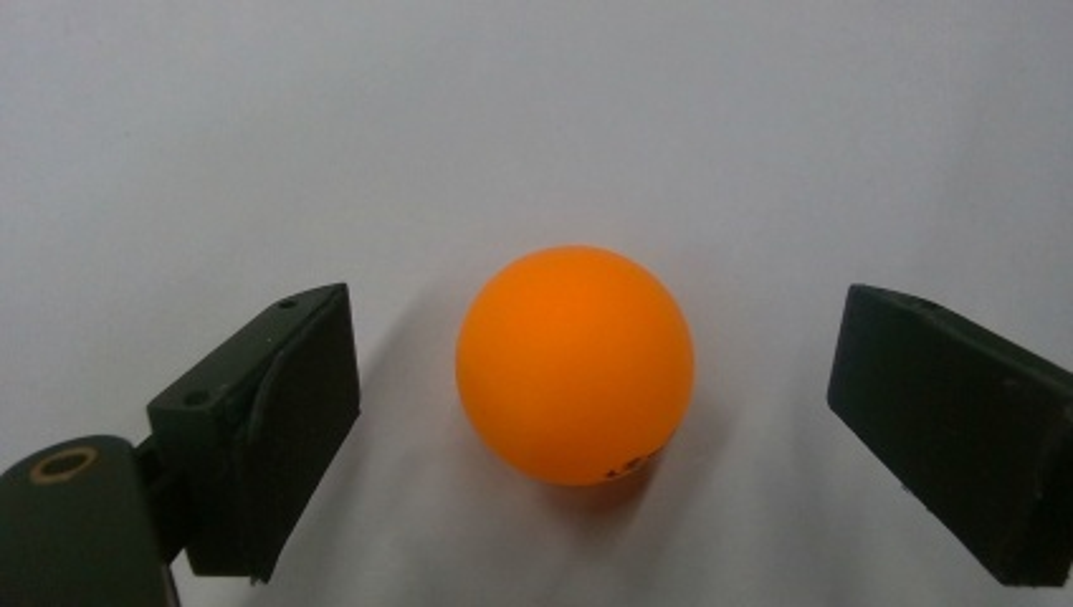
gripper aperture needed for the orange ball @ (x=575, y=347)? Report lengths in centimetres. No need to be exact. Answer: The physical width of the orange ball @ (x=575, y=347) comes out to 4 cm.
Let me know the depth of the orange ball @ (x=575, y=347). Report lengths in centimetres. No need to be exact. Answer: The distance from the camera to the orange ball @ (x=575, y=347) comes out to 8 cm.
